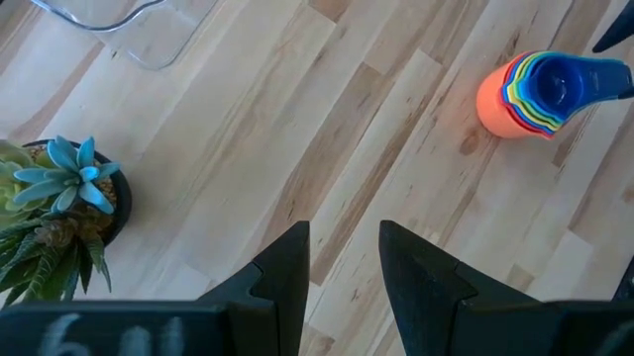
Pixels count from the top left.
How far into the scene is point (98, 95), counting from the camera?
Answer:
0.313 metres.
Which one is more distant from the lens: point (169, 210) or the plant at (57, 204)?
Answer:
Point (169, 210).
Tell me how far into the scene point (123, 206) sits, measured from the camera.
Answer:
0.268 metres.
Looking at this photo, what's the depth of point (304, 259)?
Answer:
0.086 metres.
